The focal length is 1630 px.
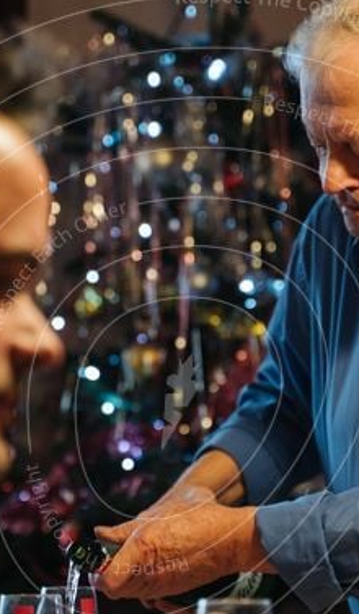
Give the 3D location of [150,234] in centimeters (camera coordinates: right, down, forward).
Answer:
(-8, -21, 484)

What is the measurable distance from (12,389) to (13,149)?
267 centimetres

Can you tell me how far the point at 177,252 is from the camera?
4.78 metres

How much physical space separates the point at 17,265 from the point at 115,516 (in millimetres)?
740

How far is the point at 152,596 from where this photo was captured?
2.09 metres

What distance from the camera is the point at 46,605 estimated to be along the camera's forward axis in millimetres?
1683

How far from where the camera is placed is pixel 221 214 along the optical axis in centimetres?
490

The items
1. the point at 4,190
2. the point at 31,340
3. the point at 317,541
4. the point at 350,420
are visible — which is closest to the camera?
the point at 4,190

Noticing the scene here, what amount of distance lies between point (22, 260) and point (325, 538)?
2417 mm

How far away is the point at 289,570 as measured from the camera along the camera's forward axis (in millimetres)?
2001

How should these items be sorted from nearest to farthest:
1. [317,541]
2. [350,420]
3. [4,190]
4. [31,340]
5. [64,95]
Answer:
[4,190], [317,541], [350,420], [31,340], [64,95]

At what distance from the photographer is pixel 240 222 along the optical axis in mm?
4891

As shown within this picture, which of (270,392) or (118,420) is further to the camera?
(118,420)

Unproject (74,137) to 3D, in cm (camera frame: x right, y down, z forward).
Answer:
(-32, -51, 495)

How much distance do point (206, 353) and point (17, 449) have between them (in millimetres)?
609

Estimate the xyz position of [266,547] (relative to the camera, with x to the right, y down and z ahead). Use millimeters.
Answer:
(110, 301, 2021)

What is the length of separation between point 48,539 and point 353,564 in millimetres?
2354

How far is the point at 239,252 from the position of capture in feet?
15.3

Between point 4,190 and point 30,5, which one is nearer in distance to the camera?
point 4,190

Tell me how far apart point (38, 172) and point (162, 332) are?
295 centimetres

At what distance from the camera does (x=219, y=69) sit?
474 cm

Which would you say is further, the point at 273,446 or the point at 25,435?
the point at 25,435

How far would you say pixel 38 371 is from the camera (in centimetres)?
498
